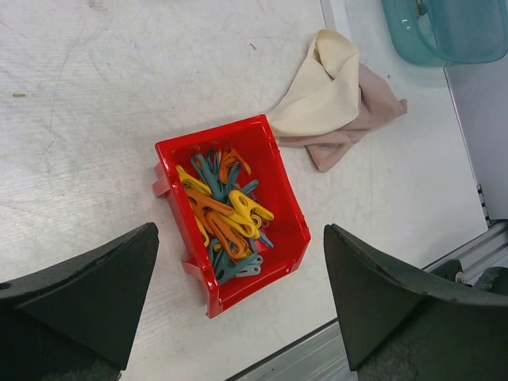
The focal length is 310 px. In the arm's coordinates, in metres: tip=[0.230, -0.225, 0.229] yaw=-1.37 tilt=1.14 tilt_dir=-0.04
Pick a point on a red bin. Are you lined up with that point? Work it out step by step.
Red bin: pixel (233, 209)
Spot straight below the gripper: (158, 242)
Offset right in the picture ≈ 0.070 m
Offset up in the picture ≈ 0.036 m
Picture right, in the arm's axes = (cos(yaw), sin(yaw)) = (cos(-1.37), sin(-1.37)) = (0.199, -0.980)
Picture up, in the arm's axes = (-sin(yaw), cos(yaw)) = (0.980, 0.199)
Move = offset right · picture right + offset up · picture up = 0.070 · (0.199, -0.980) + 0.036 · (0.980, 0.199) = (0.049, -0.061) m
Goal = tip + move = (0.230, -0.225) + (0.049, -0.061) = (0.279, -0.286) m
Length of the move = √(0.049² + (-0.061)²) = 0.078 m
Lined up (within 0.02 m)? 0.078 ≥ 0.02, so no
